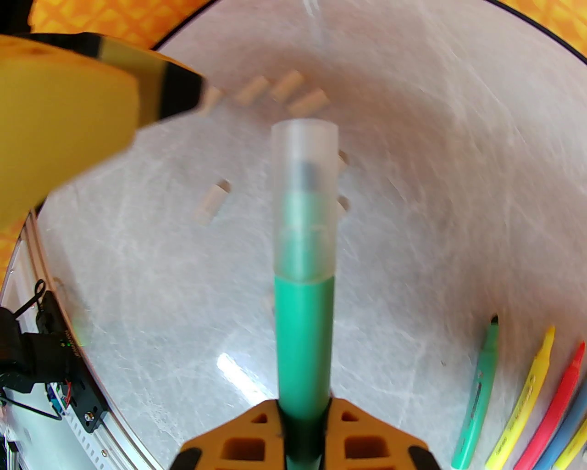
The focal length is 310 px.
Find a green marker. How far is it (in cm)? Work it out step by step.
Position in the image: (305, 330)
Edge pixels: (275, 295), (333, 294)
Apparent size = √((333 - 275)² + (295 - 294)²) = 58 px
Real size ≈ 1.4 cm
Distance = focal length · real size / apparent size = 310 · 1.4 / 58 = 7.5 cm
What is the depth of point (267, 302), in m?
0.235
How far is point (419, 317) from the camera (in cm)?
20.3
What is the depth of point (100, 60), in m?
0.093
